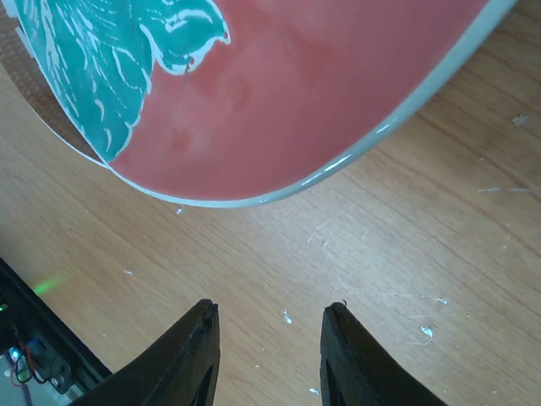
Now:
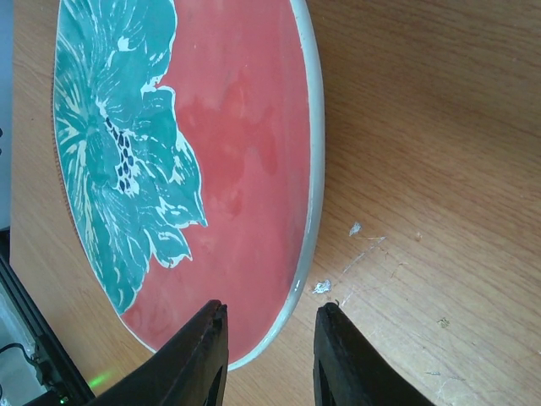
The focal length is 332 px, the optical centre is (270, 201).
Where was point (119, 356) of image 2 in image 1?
[70, 250]
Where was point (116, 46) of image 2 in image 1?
out of view
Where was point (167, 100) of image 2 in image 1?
out of view
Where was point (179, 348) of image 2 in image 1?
on the gripper
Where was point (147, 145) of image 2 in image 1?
out of view
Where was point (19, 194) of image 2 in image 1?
out of view
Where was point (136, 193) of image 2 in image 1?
out of view
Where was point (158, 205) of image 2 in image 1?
out of view
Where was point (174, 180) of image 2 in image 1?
out of view
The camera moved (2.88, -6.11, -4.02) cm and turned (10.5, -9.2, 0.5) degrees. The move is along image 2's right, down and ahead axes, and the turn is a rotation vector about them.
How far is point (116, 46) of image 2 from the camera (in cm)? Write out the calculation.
In image 1: out of view, so can't triangulate
Depth ≈ 17.9 cm
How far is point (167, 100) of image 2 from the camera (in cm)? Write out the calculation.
In image 1: out of view, so can't triangulate
Depth ≈ 16.3 cm
